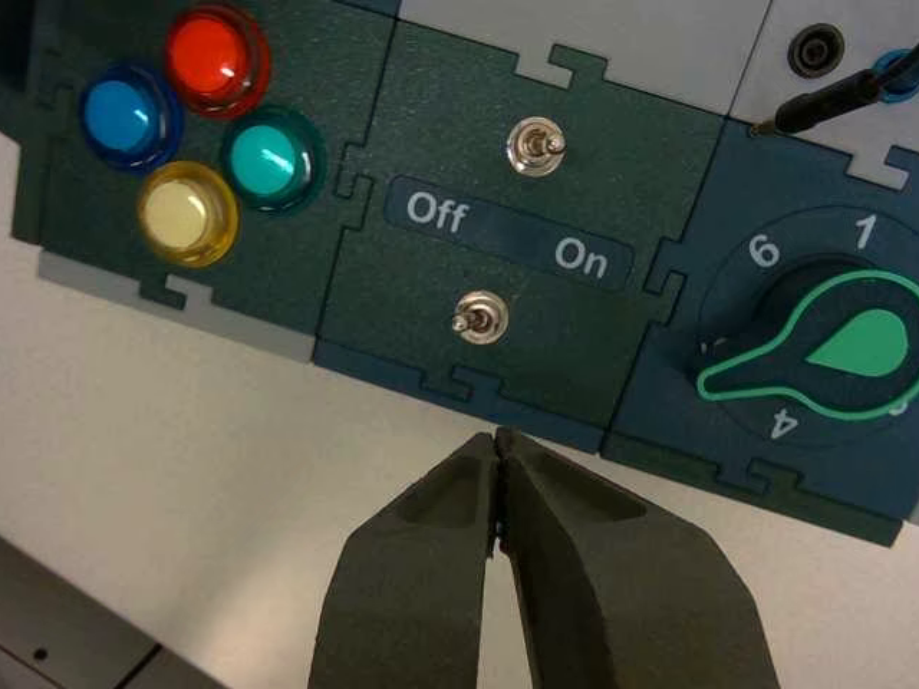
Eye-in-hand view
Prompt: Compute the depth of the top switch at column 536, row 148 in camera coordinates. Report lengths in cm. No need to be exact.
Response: 18 cm, roughly.

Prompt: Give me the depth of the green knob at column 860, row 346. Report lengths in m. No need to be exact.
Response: It's about 0.16 m away.

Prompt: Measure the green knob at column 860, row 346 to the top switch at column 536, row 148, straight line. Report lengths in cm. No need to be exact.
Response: Straight line: 10 cm.

